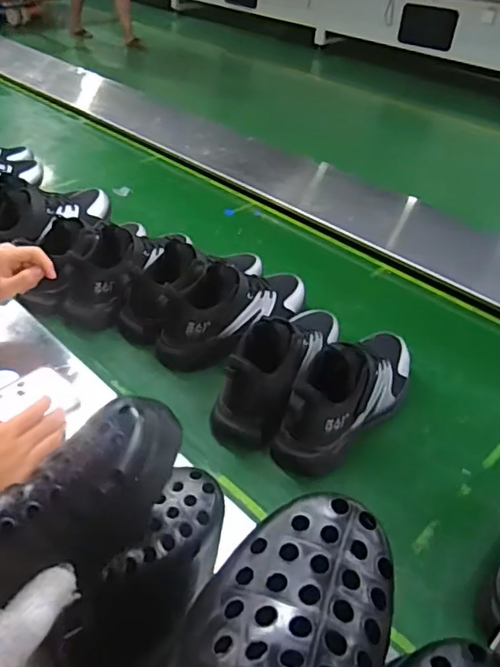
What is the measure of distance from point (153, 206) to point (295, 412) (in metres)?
0.719

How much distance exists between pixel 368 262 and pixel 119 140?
82.5 centimetres

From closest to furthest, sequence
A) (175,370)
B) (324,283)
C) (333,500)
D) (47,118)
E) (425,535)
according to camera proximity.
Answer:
1. (333,500)
2. (425,535)
3. (175,370)
4. (324,283)
5. (47,118)

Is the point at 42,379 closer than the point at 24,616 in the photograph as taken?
No

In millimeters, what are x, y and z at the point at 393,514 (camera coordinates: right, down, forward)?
(158, 199, 634)

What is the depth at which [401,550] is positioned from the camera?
0.607 m

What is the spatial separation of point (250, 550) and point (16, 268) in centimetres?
56.9

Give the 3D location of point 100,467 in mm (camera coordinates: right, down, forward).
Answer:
(-93, 83, 352)

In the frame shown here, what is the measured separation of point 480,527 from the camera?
613mm

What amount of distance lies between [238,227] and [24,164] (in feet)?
1.662

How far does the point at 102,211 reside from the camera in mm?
1027

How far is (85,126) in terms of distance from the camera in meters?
1.611

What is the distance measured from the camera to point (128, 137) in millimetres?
1500

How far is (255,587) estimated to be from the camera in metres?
0.280

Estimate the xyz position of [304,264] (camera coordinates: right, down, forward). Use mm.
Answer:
(103, -131, 1064)

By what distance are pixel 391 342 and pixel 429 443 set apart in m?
0.150

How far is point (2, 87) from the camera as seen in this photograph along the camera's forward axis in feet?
6.023

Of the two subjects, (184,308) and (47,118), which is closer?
(184,308)

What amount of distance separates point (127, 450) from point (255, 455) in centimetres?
34.4

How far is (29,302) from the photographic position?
0.876m

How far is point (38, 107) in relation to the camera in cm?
171.8

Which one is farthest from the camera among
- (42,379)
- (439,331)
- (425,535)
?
(439,331)

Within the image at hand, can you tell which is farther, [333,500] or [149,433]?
[149,433]
